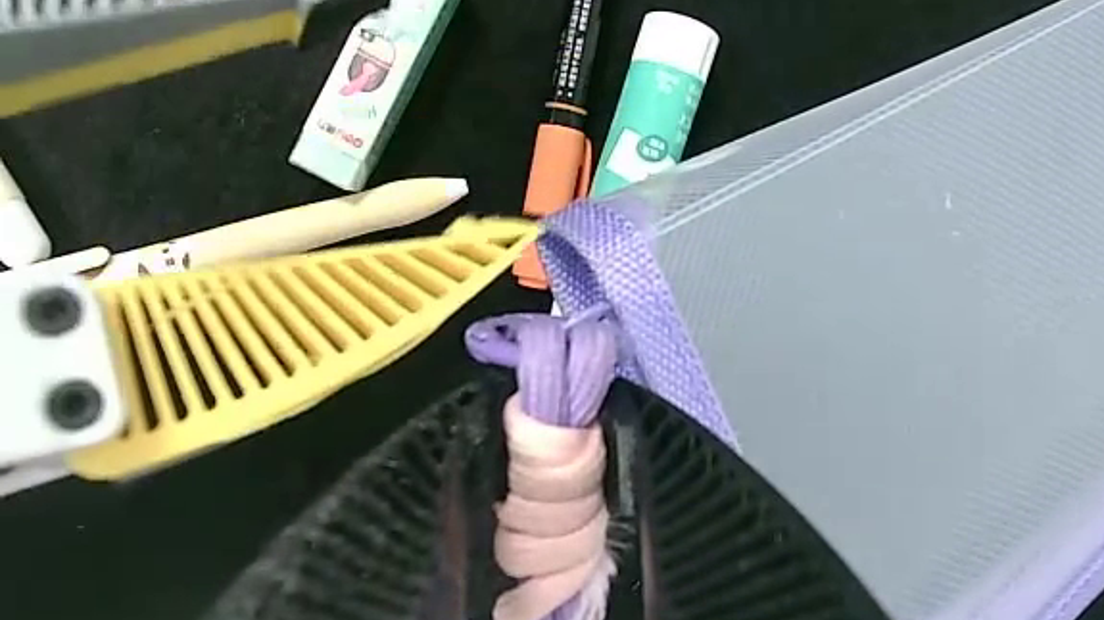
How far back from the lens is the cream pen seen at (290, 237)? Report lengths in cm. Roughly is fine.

around 22 centimeters

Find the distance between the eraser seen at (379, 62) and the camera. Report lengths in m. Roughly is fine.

around 0.21 meters

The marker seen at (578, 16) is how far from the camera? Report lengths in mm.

around 220 millimeters

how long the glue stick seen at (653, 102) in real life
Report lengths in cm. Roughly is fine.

around 4 centimeters

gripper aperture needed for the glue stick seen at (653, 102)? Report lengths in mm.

around 19 millimeters

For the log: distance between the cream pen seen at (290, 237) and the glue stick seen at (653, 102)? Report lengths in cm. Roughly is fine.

around 10 centimeters

